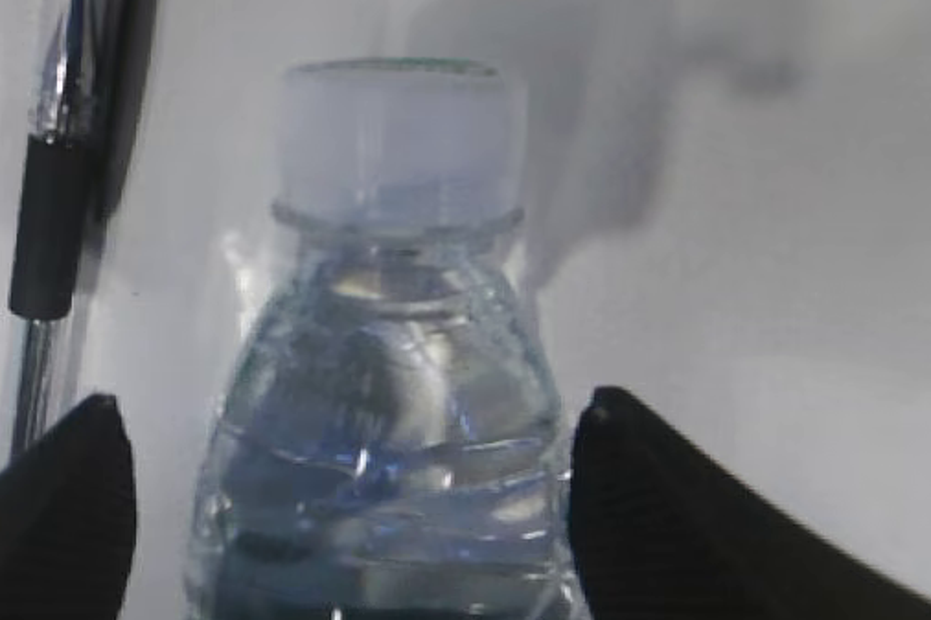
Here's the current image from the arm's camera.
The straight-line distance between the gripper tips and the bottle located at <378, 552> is 3.4 cm.
